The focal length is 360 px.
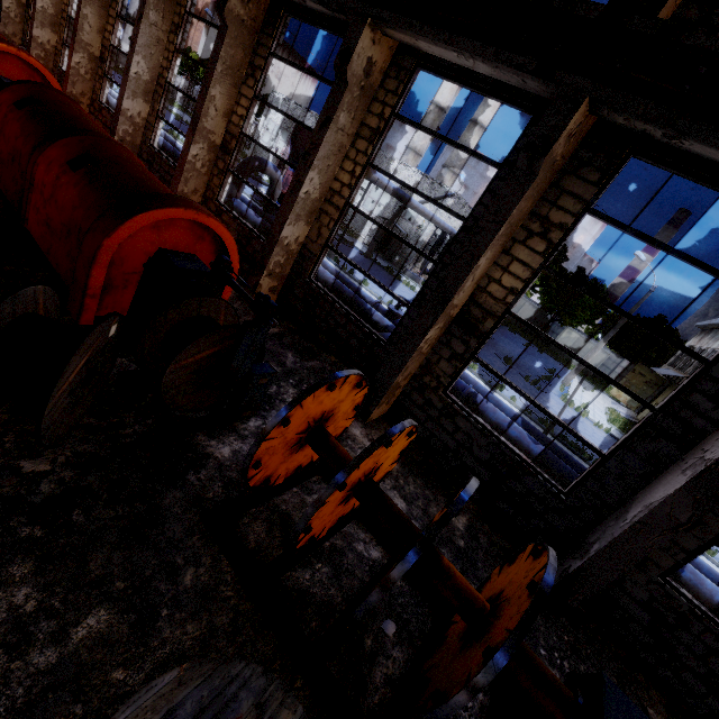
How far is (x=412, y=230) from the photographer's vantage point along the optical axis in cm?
3275

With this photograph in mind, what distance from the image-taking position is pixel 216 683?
2.50 meters

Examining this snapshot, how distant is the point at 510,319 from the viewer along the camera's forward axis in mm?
45688

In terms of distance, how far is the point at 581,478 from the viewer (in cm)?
627

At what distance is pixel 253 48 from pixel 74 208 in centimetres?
733

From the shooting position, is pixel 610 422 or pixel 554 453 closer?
pixel 554 453

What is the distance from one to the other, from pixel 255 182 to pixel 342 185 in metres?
27.2

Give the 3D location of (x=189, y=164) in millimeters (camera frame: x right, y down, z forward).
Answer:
(-4953, -5672, 10461)

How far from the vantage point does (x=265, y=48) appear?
9492mm

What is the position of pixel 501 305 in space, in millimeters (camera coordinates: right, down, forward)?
(2671, -1024, 6758)

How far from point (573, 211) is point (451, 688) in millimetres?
6677

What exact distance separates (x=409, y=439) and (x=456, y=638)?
2.11 metres

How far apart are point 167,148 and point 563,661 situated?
2275cm

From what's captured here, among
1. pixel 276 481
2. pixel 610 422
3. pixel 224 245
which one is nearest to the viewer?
pixel 276 481

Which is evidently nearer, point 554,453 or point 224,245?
point 224,245

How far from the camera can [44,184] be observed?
6383mm

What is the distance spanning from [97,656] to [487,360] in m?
20.7

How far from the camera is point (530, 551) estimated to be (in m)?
3.85

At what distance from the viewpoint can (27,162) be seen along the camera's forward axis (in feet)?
22.1

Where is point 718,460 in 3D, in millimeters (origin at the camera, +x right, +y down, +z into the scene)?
(4688, 1313, 4695)

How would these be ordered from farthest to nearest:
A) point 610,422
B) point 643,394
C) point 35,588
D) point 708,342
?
point 643,394 > point 708,342 > point 610,422 > point 35,588

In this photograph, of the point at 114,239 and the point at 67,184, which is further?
the point at 67,184

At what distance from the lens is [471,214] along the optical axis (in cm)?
697
